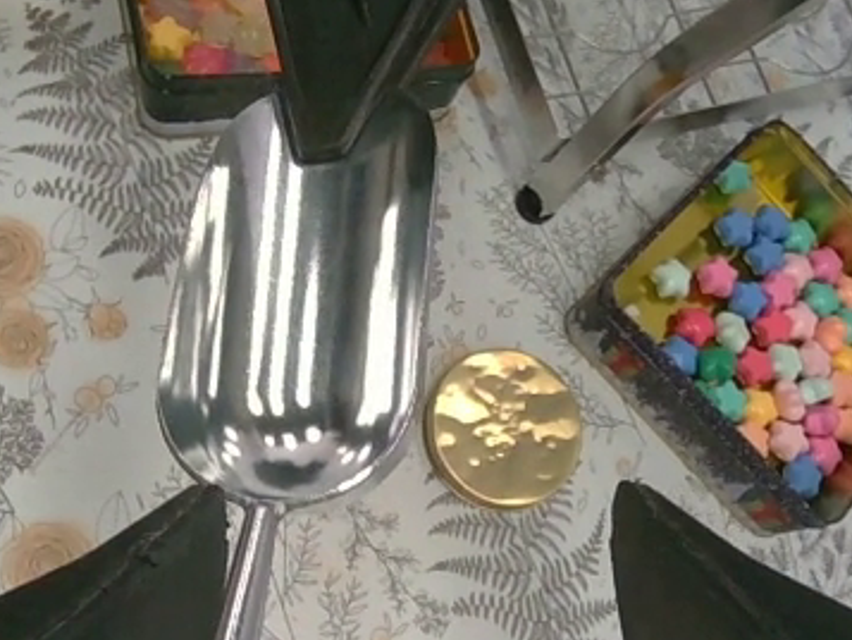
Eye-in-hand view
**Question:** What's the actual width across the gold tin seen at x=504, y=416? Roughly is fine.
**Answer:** Approx. 8 centimeters

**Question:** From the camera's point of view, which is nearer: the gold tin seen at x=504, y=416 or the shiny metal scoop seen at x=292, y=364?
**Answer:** The shiny metal scoop

